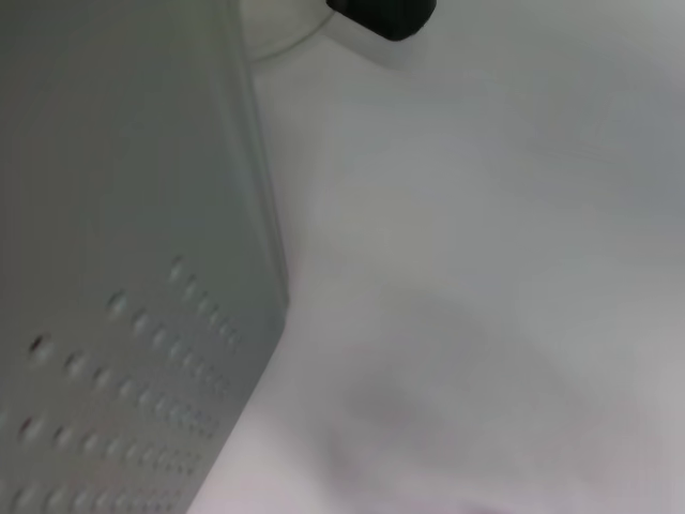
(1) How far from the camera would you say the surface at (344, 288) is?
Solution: 8.9 in
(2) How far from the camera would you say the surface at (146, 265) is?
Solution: 3.9 in
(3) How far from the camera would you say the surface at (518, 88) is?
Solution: 9.9 in
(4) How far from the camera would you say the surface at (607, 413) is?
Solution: 8.2 in
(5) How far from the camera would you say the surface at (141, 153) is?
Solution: 3.2 in
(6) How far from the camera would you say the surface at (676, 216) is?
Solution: 9.1 in
